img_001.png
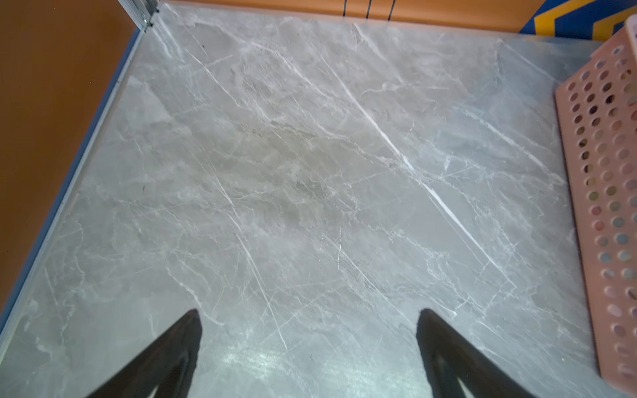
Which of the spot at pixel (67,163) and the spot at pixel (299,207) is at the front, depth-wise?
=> the spot at pixel (299,207)
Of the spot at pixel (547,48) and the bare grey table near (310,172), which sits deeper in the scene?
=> the spot at pixel (547,48)
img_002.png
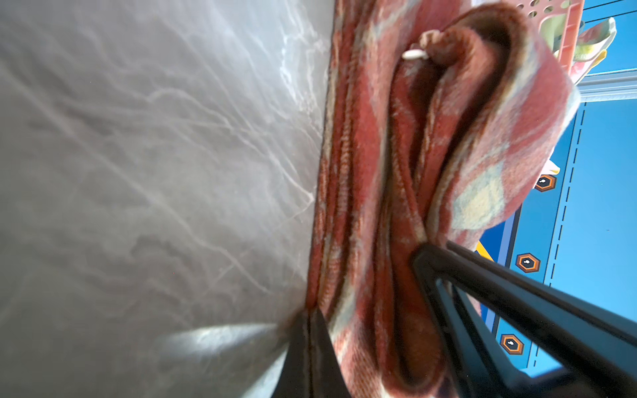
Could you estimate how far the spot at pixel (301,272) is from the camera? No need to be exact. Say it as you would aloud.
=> nine centimetres
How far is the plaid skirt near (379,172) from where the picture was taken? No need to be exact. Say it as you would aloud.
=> ten centimetres
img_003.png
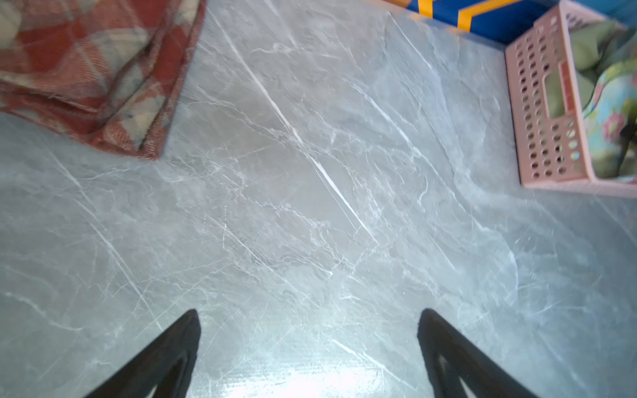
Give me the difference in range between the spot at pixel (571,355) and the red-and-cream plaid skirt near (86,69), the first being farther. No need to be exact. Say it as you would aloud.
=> eighteen centimetres
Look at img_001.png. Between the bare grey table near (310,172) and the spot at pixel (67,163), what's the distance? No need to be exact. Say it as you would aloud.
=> thirty-four centimetres
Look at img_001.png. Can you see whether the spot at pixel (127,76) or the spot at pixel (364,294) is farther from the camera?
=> the spot at pixel (127,76)
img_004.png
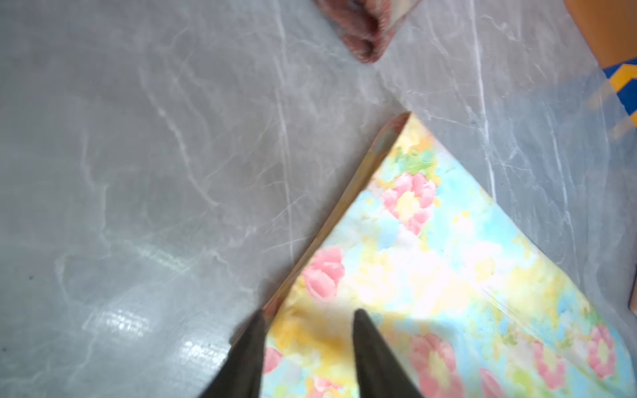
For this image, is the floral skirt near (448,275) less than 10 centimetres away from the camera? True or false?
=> false
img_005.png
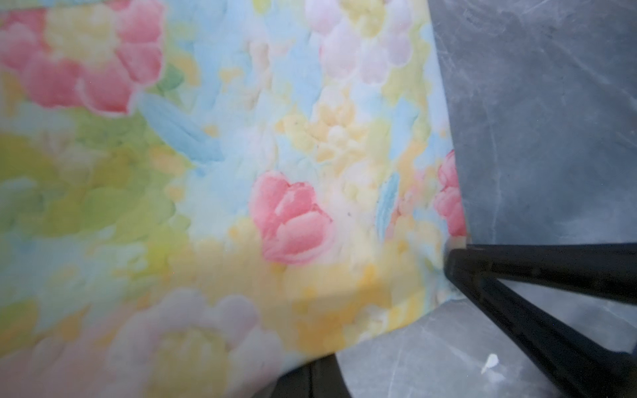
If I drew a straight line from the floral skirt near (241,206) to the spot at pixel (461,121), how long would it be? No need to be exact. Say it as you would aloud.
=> thirteen centimetres
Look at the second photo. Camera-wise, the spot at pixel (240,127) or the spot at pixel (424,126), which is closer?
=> the spot at pixel (240,127)
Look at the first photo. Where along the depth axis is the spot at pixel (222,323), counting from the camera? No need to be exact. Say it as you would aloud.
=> twenty-two centimetres
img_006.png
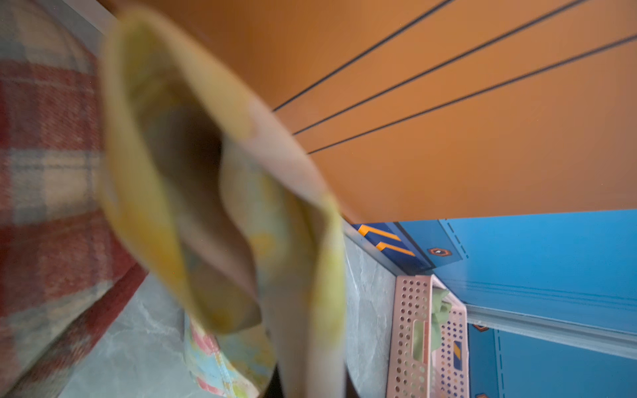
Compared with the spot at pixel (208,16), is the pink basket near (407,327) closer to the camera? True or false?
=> false
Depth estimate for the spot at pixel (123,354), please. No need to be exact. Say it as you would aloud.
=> eighteen centimetres
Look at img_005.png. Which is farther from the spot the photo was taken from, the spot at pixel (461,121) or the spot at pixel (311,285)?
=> the spot at pixel (461,121)
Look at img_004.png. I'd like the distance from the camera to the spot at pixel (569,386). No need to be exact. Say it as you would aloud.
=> twenty-three centimetres
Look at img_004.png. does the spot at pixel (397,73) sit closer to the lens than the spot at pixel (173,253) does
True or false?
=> false
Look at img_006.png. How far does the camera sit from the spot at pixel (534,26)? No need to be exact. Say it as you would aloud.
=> fourteen centimetres
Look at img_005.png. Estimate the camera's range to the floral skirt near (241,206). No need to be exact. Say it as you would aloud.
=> eight centimetres
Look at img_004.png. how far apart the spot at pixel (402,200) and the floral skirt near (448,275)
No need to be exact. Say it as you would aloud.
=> seven centimetres
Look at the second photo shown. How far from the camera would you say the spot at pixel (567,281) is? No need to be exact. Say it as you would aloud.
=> fifty-two centimetres
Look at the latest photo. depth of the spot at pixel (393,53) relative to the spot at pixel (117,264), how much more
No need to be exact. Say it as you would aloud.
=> three centimetres
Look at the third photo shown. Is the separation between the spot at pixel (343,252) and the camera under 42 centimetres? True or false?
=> true
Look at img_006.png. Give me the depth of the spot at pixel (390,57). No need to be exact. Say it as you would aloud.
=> eighteen centimetres
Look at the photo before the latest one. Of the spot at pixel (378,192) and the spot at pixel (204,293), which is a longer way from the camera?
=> the spot at pixel (378,192)
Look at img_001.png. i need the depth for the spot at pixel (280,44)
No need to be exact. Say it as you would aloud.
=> thirty-two centimetres
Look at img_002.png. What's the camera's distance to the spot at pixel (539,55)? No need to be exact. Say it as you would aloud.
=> nine centimetres
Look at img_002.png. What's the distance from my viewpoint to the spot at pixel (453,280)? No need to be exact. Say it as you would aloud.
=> ten centimetres
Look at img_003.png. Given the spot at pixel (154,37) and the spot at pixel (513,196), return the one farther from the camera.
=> the spot at pixel (513,196)
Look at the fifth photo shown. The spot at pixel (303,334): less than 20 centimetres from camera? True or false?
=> true
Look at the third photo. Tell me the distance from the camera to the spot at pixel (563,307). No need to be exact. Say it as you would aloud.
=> thirty-five centimetres
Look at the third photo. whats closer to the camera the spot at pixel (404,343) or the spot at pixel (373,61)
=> the spot at pixel (404,343)
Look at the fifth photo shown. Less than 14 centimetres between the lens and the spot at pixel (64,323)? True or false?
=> true
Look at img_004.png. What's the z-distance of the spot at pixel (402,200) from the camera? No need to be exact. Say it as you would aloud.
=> sixteen centimetres
